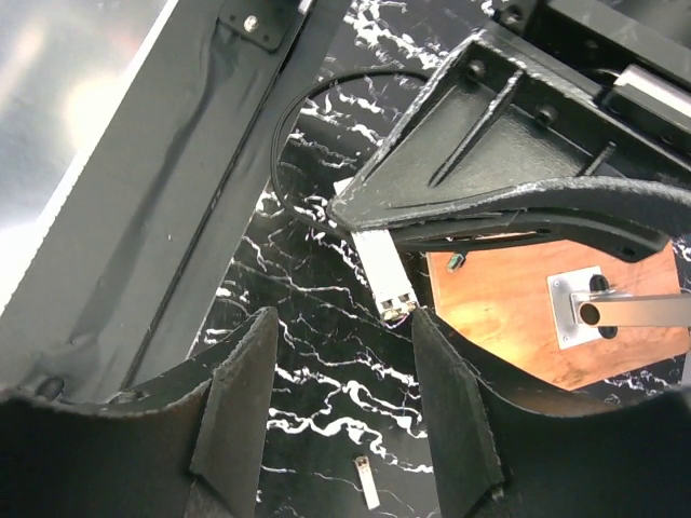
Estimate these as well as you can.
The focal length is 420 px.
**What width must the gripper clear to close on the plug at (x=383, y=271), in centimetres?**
1.4cm

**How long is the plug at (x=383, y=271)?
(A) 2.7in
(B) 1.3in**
(B)

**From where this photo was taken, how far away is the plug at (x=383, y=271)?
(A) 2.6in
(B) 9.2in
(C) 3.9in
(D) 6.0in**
(D)

